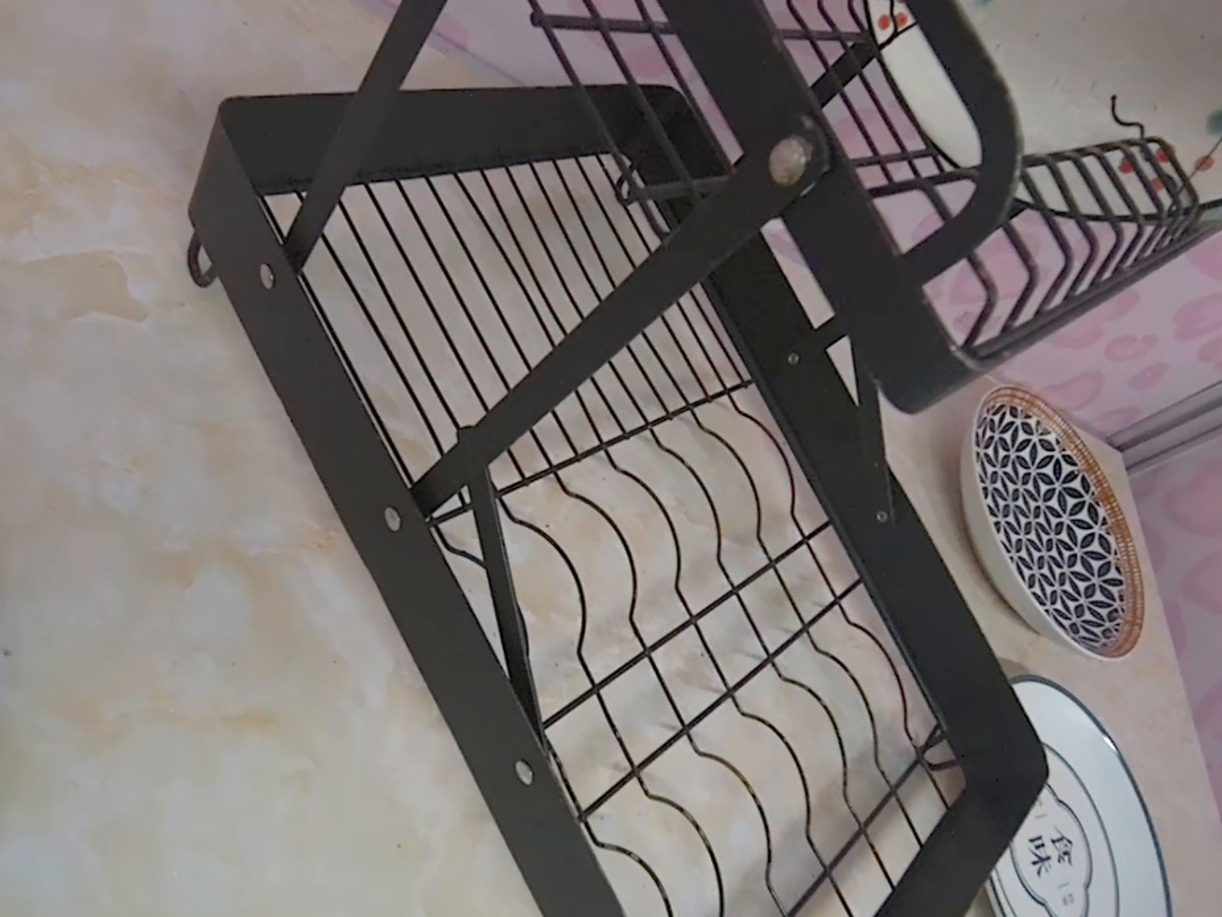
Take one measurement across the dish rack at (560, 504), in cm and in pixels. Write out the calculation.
Real size ≈ 29.9 cm
Edge pixels: (387, 601), (1194, 199)
Apparent size = √((1194 − 387)² + (601 − 199)²) = 902 px
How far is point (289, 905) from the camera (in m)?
0.305
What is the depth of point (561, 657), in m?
0.401
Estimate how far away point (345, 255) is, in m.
0.408
